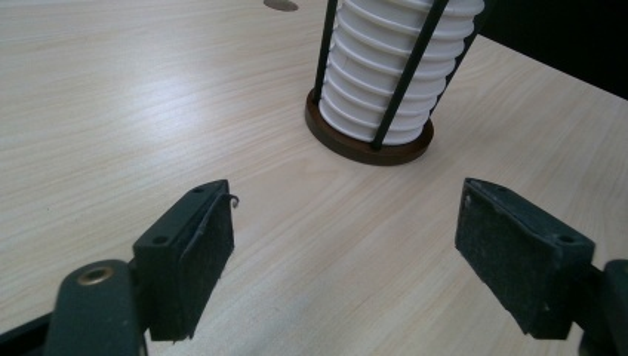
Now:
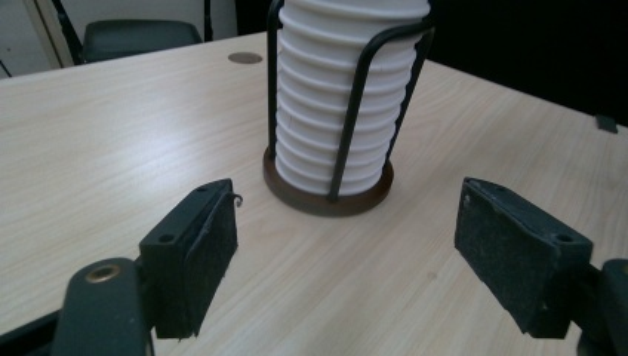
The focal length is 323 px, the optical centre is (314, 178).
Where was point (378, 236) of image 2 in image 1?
[417, 187]
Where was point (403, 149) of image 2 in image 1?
[441, 110]
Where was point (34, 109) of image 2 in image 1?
[73, 31]
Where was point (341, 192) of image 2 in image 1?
[385, 140]
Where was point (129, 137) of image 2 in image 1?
[170, 68]
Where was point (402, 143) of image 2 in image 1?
[439, 104]
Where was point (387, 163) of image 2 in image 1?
[428, 120]
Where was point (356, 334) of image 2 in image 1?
[397, 270]
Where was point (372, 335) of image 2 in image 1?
[412, 273]
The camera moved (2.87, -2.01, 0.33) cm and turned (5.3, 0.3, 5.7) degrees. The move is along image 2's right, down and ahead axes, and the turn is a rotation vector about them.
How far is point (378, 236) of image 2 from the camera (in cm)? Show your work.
Match in image 1: (417, 187)
Lens distortion: small
Corrected for the turn = (417, 187) rotated by (-5.3, -0.3, -5.7) degrees = (418, 207)
Parallax in x = 418 - 378 = 40 px
Pixels from centre = 418 - 314 = 104 px
Depth = (focal length * move right - pixels from centre * move ahead) / parallax = (323 * 2.87 - 104 * 0.33) / 40 = (927.01 - 34.32) / 40 = 892.69 / 40 = 22.3 cm
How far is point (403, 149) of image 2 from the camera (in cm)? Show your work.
Match in image 1: (441, 110)
Lens distortion: small
Corrected for the turn = (441, 110) rotated by (-5.3, -0.3, -5.7) degrees = (431, 129)
Parallax in x = 431 - 403 = 28 px
Pixels from centre = 431 - 314 = 117 px
Depth = (focal length * move right - pixels from centre * move ahead) / parallax = (323 * 2.87 - 117 * 0.33) / 28 = (927.01 - 38.61) / 28 = 888.4 / 28 = 31.7 cm
